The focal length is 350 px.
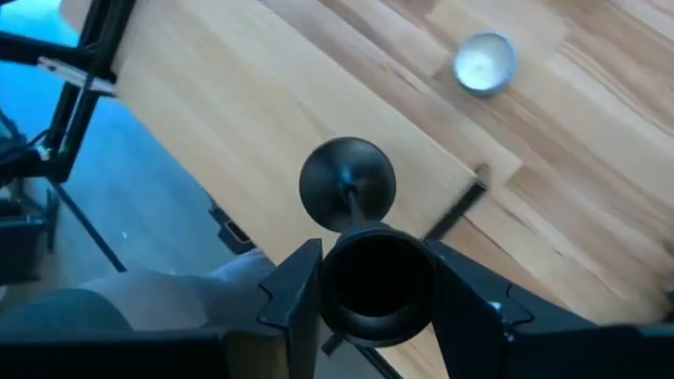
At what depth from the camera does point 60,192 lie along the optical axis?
214.1 centimetres

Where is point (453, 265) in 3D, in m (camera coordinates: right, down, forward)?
(0.028, 0.018, 0.083)

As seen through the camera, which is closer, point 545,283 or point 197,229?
point 545,283

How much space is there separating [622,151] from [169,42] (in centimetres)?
49.8

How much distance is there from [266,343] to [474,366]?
0.045 metres

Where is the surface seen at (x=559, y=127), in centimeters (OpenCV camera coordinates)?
(24.0, -6.7, 37.0)

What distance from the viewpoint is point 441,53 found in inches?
16.24

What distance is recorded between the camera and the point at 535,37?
0.369 metres

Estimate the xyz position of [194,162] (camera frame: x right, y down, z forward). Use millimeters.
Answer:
(-163, -31, 405)

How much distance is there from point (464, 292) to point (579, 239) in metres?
0.386

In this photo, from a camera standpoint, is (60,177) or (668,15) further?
(60,177)

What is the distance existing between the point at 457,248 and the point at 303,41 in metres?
0.298

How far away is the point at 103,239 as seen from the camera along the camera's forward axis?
6.706 feet

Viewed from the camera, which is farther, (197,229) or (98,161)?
(98,161)

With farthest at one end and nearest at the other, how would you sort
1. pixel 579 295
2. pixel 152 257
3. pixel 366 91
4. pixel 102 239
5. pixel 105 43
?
1. pixel 102 239
2. pixel 152 257
3. pixel 105 43
4. pixel 579 295
5. pixel 366 91

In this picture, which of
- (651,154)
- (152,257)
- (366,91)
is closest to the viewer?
(366,91)

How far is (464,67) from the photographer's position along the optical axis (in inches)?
14.74

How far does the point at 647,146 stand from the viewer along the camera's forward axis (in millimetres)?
339

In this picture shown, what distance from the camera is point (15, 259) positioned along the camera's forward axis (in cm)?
222.4

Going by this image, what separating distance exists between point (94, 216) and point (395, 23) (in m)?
2.229

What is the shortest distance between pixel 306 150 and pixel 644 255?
0.364 m

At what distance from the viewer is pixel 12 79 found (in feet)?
7.557

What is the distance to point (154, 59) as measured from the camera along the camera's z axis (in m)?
0.409
